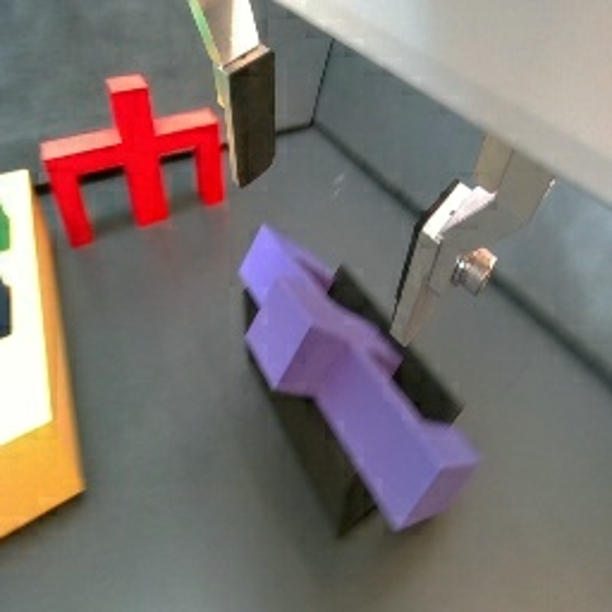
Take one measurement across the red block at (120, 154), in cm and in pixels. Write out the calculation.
Physical size ≈ 15.2 cm
Endpoints: (51, 177), (217, 123)
Apparent size = √((217 − 51)² + (177 − 123)²) = 175 px
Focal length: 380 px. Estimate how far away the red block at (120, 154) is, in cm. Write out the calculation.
Distance from the camera = focal length × physical size ÷ apparent size = 380 × 15.2 ÷ 175 = 33.0 cm
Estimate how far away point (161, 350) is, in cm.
28.3
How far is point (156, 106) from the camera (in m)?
0.456
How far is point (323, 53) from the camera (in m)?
0.556
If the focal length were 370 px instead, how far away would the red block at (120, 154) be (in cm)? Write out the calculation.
Distance from the camera = focal length × physical size ÷ apparent size = 370 × 15.2 ÷ 175 = 32.1 cm
